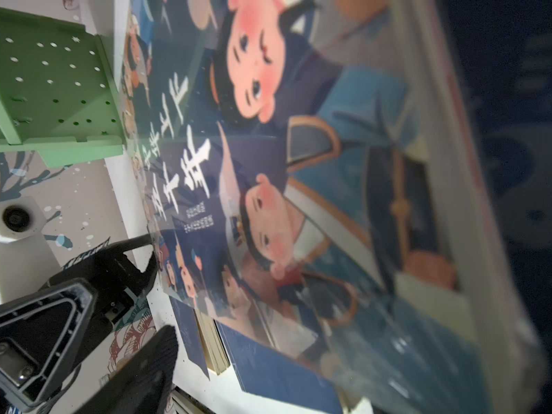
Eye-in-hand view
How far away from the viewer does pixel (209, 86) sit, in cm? 7.9 cm
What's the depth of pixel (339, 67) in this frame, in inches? 1.7 in
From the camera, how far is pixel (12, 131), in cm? 24.3 cm
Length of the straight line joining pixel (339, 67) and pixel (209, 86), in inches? 2.0 in
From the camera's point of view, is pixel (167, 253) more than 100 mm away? yep
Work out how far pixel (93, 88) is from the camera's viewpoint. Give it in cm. 34.0 cm
